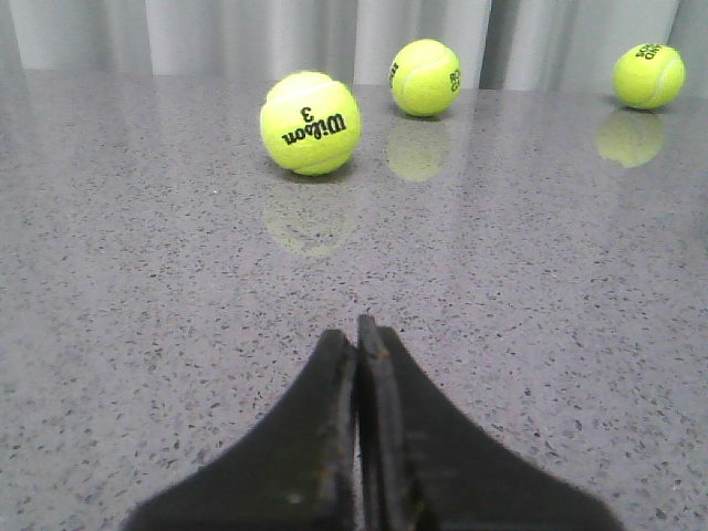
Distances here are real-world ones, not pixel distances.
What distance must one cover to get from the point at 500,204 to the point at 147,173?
23.5 cm

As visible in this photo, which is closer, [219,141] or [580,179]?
[580,179]

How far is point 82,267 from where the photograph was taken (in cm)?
26.3

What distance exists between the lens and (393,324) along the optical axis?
0.233 metres

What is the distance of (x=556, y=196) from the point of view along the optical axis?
1.200 feet

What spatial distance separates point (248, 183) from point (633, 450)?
0.268 meters

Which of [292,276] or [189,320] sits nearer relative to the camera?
[189,320]

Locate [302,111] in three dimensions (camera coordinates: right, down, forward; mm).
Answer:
(-32, -81, 336)

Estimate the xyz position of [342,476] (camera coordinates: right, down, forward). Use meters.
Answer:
(-0.001, 0.026, 0.061)

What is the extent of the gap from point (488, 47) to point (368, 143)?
268mm

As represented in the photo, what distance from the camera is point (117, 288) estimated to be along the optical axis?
0.814 ft

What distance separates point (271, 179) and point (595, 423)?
251mm

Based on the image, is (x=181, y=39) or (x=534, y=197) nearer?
(x=534, y=197)

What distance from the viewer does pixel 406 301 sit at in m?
0.249

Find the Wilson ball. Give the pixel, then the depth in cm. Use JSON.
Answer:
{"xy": [311, 123], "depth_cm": 33.9}

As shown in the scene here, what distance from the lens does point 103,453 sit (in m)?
0.169

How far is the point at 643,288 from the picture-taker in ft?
0.878

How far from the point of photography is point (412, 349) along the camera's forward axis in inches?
8.62
